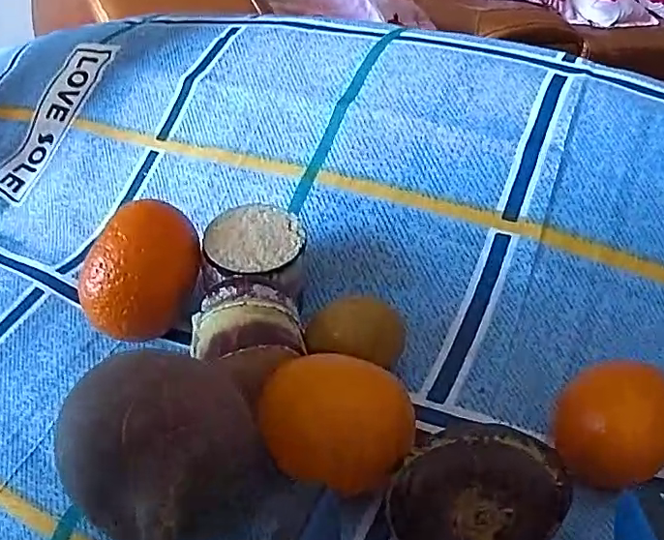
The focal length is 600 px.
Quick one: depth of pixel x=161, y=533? Approximately 0.108 meters.
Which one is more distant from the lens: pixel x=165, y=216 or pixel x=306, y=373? Pixel x=165, y=216.
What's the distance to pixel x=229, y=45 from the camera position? Approximately 0.272 meters.
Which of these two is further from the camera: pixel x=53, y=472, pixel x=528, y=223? Pixel x=528, y=223.
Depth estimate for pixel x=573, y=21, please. Approximately 1.934 meters.
